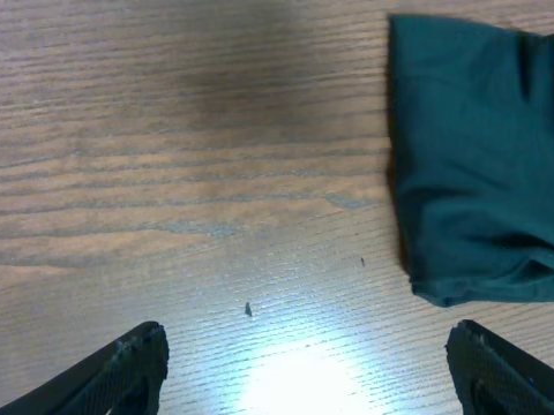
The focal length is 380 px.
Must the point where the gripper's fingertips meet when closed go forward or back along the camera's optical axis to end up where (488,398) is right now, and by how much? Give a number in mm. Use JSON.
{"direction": "back", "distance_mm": 20}

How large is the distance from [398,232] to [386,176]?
0.127ft

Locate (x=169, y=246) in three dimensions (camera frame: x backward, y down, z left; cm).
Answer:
(-24.3, 2.4, 6.7)

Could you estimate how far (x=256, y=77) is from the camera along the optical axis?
9.88 inches

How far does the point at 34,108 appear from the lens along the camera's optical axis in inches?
9.60

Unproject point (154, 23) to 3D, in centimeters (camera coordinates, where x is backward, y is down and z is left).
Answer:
(-25.0, -11.9, 7.9)

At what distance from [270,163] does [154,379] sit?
0.174 m

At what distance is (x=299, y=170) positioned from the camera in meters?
0.249

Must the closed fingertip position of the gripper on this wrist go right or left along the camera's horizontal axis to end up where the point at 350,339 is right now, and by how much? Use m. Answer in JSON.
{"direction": "right", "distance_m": 0.041}

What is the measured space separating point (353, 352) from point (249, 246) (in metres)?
0.099

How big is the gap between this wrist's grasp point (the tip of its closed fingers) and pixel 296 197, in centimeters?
15.8

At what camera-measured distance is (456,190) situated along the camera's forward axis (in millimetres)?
240

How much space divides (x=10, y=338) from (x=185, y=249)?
0.114 m

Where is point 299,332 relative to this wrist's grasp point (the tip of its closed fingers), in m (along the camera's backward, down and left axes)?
(-0.149, 0.048, -0.008)

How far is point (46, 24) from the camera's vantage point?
0.247m

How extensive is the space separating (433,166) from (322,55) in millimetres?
106

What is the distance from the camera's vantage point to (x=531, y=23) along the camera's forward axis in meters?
0.261

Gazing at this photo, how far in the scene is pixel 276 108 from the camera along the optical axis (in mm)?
250

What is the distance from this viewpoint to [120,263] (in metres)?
0.242

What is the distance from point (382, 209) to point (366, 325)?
0.259ft

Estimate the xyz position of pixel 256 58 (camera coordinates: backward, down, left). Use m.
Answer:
(-0.251, -0.100, 0.013)

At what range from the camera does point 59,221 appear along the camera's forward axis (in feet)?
0.792
